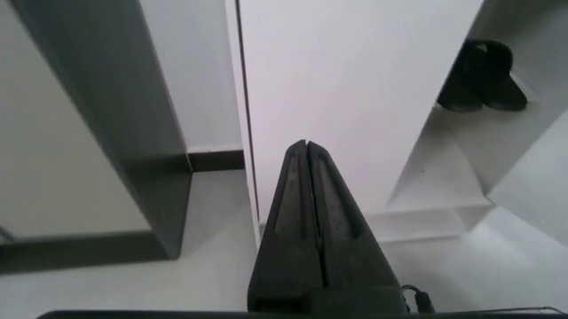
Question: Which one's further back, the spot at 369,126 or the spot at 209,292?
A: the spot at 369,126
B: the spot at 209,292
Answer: B: the spot at 209,292

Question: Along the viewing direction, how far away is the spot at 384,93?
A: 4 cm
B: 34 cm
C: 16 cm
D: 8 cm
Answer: B: 34 cm

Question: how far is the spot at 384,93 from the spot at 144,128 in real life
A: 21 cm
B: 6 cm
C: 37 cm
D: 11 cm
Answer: C: 37 cm

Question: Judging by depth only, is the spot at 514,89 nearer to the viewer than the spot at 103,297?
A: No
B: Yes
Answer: B: Yes

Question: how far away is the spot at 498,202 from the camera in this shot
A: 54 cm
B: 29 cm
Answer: A: 54 cm

